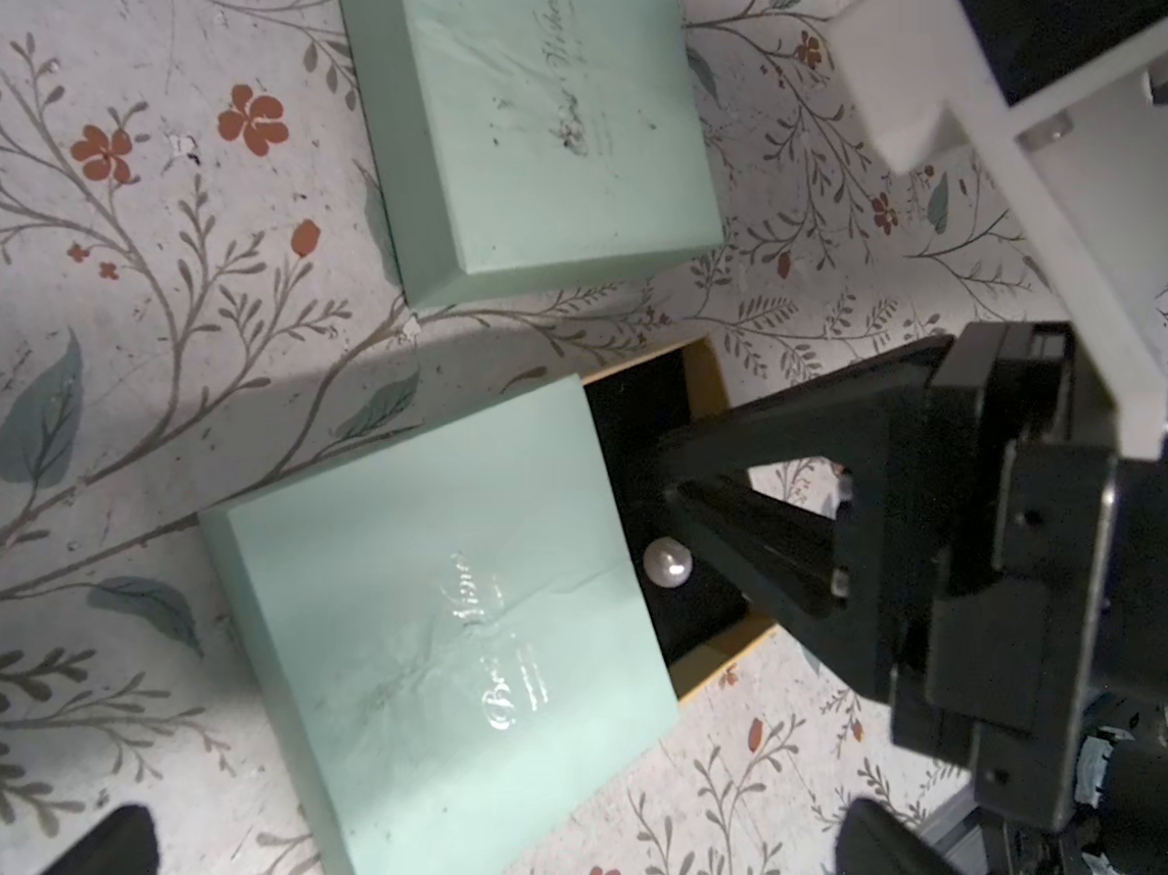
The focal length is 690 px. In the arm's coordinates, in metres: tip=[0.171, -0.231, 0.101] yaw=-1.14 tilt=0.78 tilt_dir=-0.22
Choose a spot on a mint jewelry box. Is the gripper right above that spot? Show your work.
Mint jewelry box: pixel (446, 643)
Going straight down, the gripper lands at: (359, 744)
Error right in the image ≈ 0.019 m
Error up in the image ≈ 0.017 m
Image right, in the arm's axes = (cos(yaw), sin(yaw)) = (cos(-1.14), sin(-1.14)) = (0.418, -0.909)
Image up, in the arm's axes = (-sin(yaw), cos(yaw)) = (0.909, 0.418)
Move = error right · image right + error up · image up = 0.019 · (0.418, -0.909) + 0.017 · (0.909, 0.418) = (0.023, -0.010) m
Target = tip + move = (0.171, -0.231) + (0.023, -0.010) = (0.194, -0.241) m
Distance to move = √(0.023² + (-0.010)²) = 0.025 m
Lined up (within 0.02 m)? 0.025 ≥ 0.02, so no
